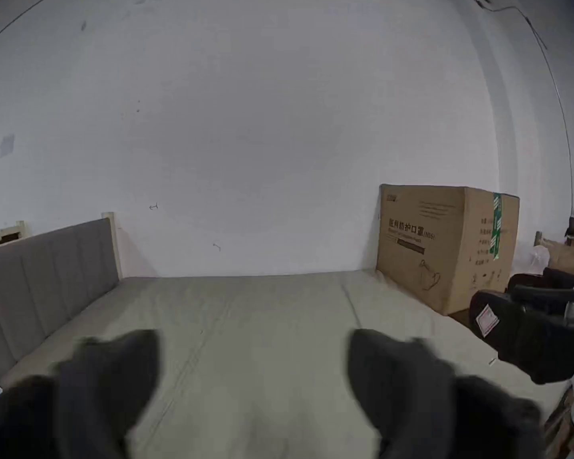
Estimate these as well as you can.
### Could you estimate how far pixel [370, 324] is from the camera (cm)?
Roughly 72.6 cm.

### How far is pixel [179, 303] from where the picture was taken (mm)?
That's 832 mm.

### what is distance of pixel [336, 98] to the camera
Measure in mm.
Its depth is about 1124 mm.

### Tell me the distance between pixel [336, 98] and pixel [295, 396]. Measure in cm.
roughly 132.6 cm

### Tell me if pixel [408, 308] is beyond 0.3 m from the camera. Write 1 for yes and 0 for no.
1

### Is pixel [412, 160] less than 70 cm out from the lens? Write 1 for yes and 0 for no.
0

